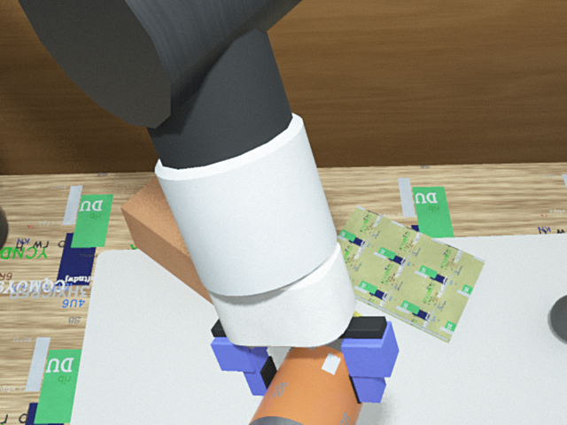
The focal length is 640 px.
(1) Let me know whether the book near 407,273 is farther from the camera than 2 meters. Answer in JSON.
Solution: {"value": false}
(2) what is distance of the bottle near 310,390 to the camera
Use meters. Answer in JSON.
Solution: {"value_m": 0.320}
(3) Tell me the distance between the book near 407,273 and the bottle near 310,390. Use meters. Answer in JSON.
Solution: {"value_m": 0.466}
(4) What's the camera's distance to the point at 433,259 in meters? Answer in JSON.
Solution: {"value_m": 0.776}
(5) Tell me whether the point at 545,251 is closer to the camera than the point at 501,140. Answer in JSON.
Solution: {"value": true}
(6) which is nearer, the point at 444,318 or the point at 217,32
Answer in JSON.
Solution: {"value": "point at 217,32"}
(7) Tell me how far into the scene the point at 194,359 sits, measured from the camera. Use meters. Answer in JSON.
Solution: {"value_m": 0.719}
